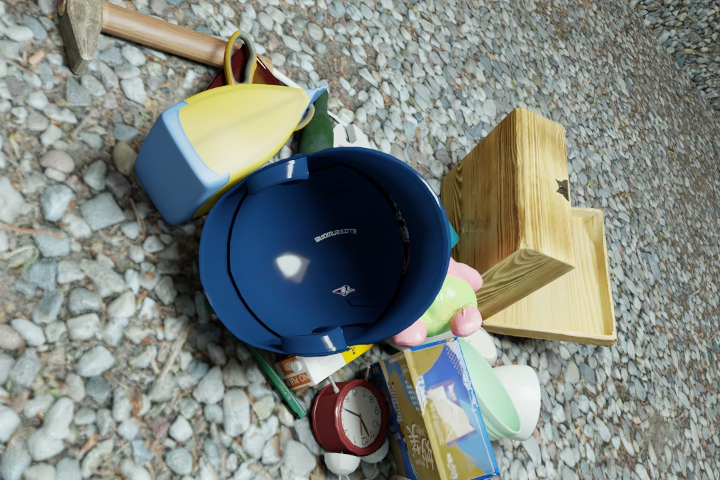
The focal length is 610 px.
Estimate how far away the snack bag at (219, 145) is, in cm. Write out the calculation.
Opposite edges: (166, 222), (327, 86)
Actual size: about 25.0 cm
Size in pixels = sqrt((327 - 166)^2 + (222 - 86)^2) = 211 px
Distance from the camera = focal length * actual size / size in pixels = 610 * 25.0 / 211 = 72.3 cm
